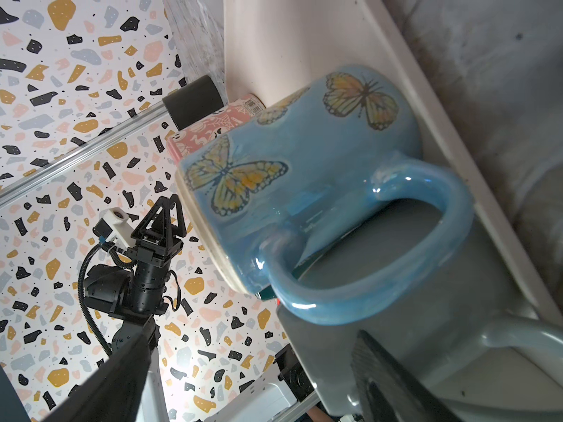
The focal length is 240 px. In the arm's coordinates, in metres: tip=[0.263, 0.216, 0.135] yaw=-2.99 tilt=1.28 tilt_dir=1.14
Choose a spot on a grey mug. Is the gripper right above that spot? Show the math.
Grey mug: at (429, 329)
Going straight down, the gripper lands at: (482, 195)
Error right in the picture ~ 0.032 m, ignoring height (the point only appears left of the landing spot because of the viewpoint)
Error up in the picture ~ -0.001 m
Picture right, in the arm's axes = (cos(yaw), sin(yaw)) = (cos(-2.99), sin(-2.99)) = (-0.989, -0.151)
Picture up, in the arm's axes = (-sin(yaw), cos(yaw)) = (0.151, -0.989)
Move = error right * picture right + error up * picture up = 0.032 * (-0.989, -0.151) + (-0.001) * (0.151, -0.989) = (-0.032, -0.004) m
New position = tip + move = (0.263, 0.216) + (-0.032, -0.004) = (0.231, 0.212) m
Distance to move = sqrt((-0.032)**2 + (-0.004)**2) = 0.032 m
Lined up (within 0.02 m)? 0.032 >= 0.02, so no
